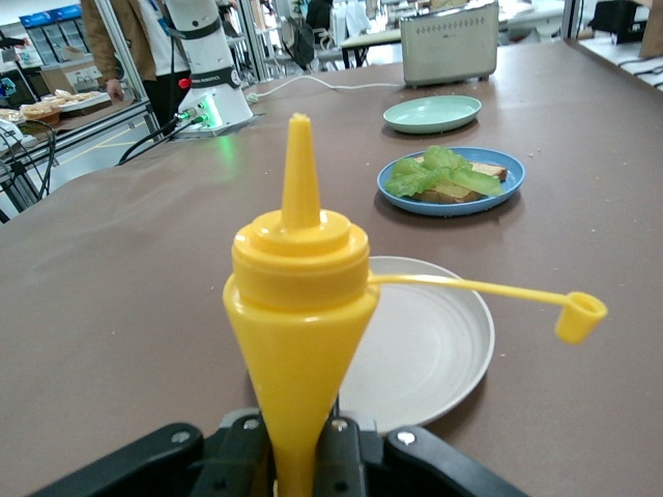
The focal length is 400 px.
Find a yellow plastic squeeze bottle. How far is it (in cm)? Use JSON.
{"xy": [300, 300], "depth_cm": 9.9}
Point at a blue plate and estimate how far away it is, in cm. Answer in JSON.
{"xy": [487, 155], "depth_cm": 59.8}
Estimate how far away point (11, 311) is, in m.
0.485
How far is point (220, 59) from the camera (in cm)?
100.8
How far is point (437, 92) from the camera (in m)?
1.052
